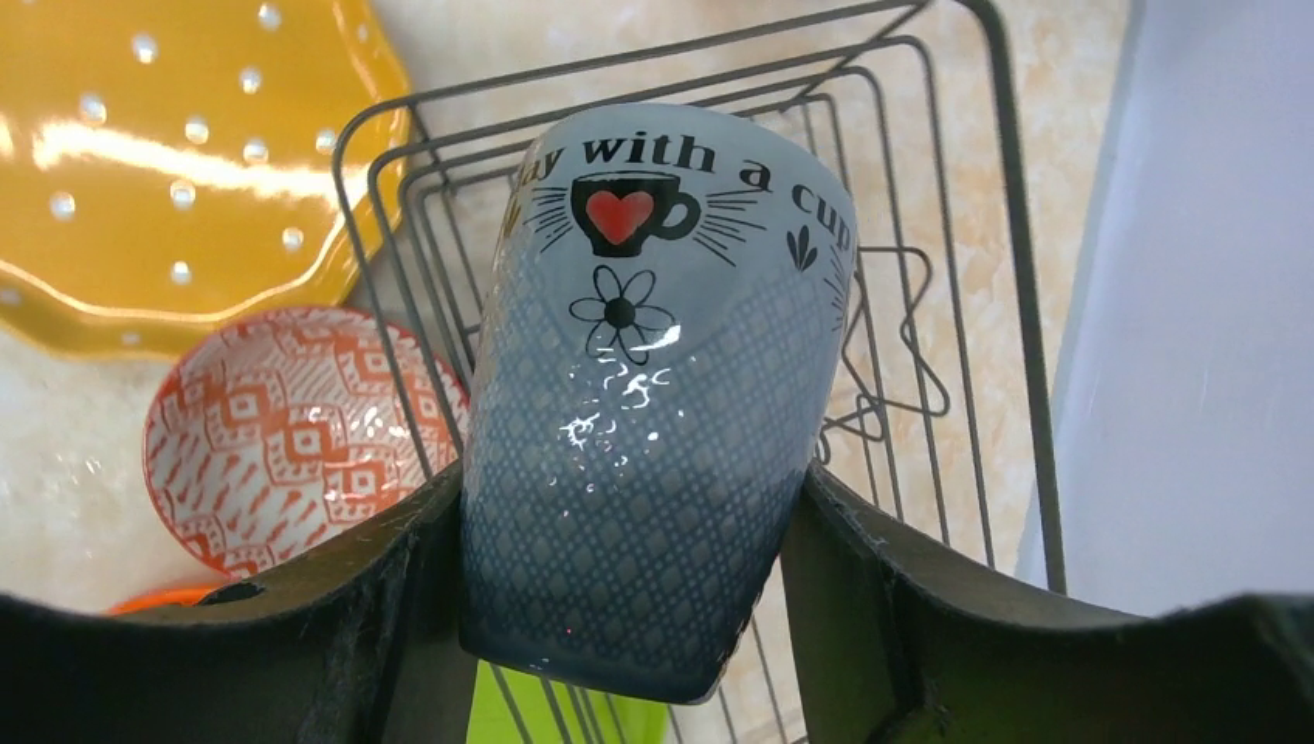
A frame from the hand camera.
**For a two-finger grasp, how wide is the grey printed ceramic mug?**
The grey printed ceramic mug: about 5.7 cm.

